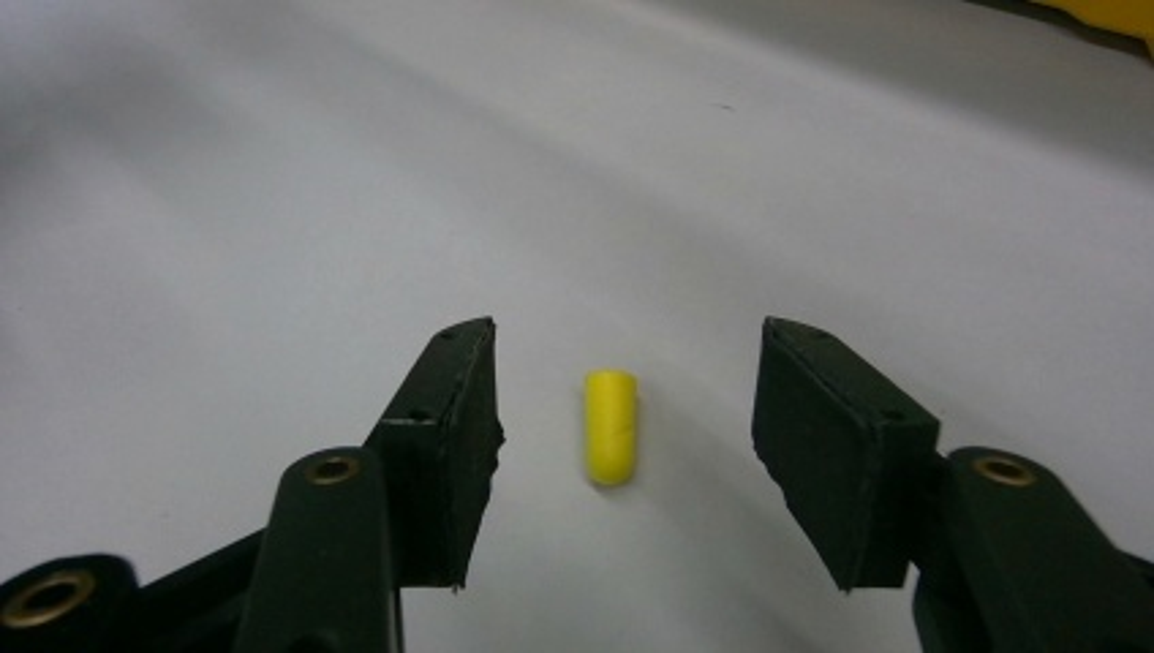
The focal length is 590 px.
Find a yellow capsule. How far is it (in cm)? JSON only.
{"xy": [611, 384], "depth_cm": 13.5}
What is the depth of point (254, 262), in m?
0.184
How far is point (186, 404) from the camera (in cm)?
16.0
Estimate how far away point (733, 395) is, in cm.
13.8
